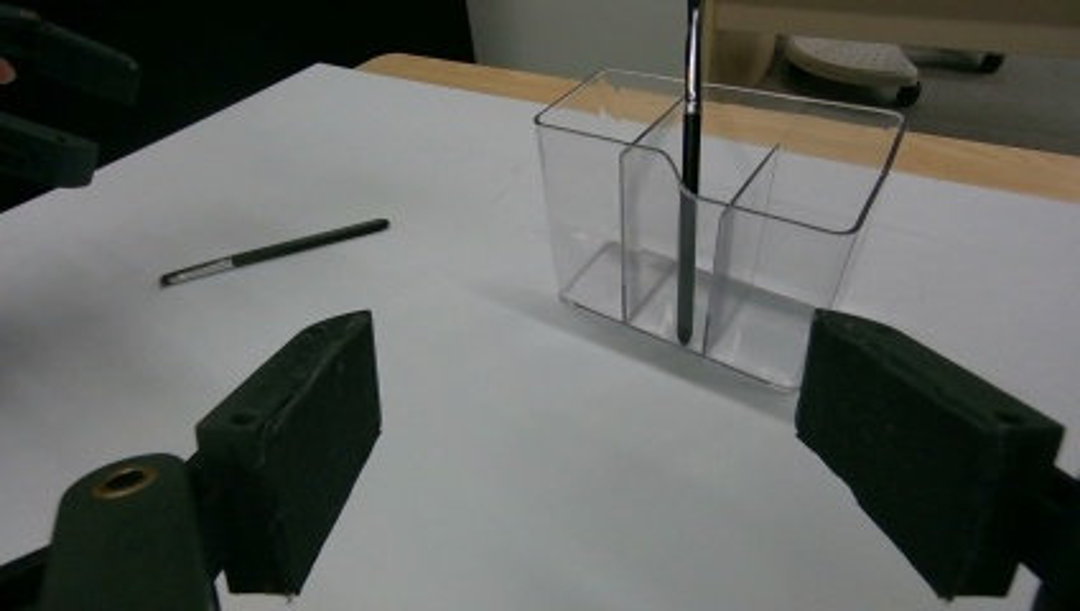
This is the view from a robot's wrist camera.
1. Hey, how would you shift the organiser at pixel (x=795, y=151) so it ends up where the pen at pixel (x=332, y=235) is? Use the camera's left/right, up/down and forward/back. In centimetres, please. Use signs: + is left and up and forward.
23.9, -1.9, 12.9
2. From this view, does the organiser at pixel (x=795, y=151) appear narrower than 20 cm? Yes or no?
yes
